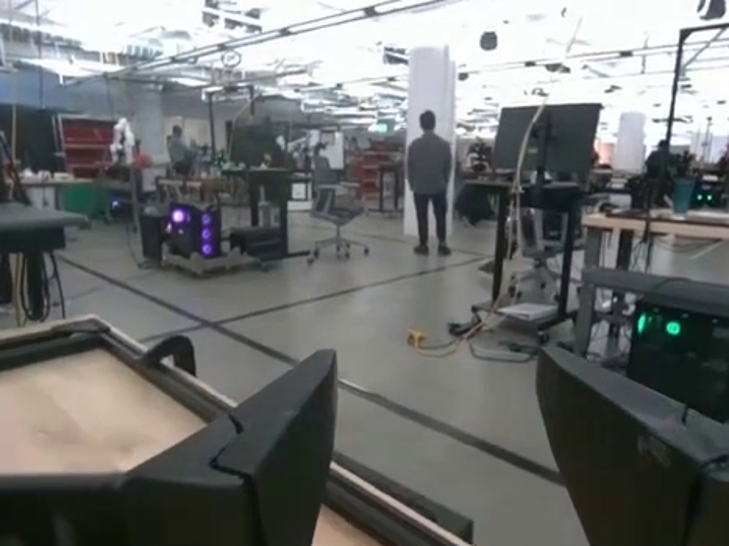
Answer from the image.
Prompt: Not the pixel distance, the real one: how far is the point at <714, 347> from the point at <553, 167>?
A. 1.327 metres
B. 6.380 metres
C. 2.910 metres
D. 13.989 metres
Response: A. 1.327 metres

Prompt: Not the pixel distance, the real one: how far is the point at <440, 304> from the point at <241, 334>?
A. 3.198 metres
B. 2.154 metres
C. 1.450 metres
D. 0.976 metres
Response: C. 1.450 metres

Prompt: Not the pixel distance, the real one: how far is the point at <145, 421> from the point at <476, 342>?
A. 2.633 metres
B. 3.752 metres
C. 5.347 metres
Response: A. 2.633 metres

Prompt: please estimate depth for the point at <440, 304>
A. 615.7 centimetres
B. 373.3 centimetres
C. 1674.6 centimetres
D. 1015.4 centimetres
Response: B. 373.3 centimetres

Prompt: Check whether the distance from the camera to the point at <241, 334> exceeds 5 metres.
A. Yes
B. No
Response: B. No

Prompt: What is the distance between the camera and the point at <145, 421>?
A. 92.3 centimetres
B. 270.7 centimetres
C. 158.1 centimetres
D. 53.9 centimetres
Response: D. 53.9 centimetres

